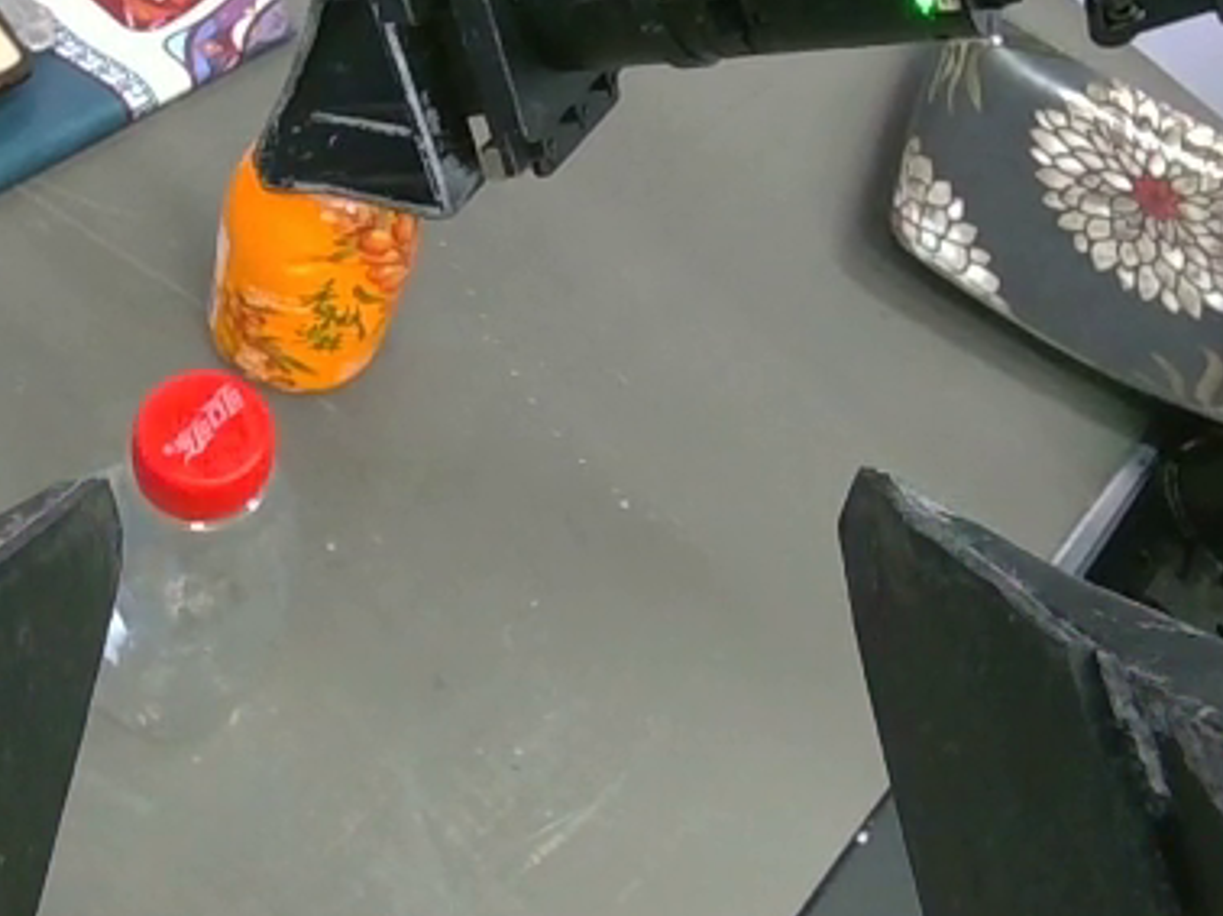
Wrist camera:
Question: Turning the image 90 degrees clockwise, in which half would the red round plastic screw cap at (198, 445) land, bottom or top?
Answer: top

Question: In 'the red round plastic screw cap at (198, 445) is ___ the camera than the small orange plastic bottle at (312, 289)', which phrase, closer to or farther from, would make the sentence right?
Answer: closer to

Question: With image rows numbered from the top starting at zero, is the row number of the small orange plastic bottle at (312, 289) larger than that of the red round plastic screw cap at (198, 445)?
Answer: no

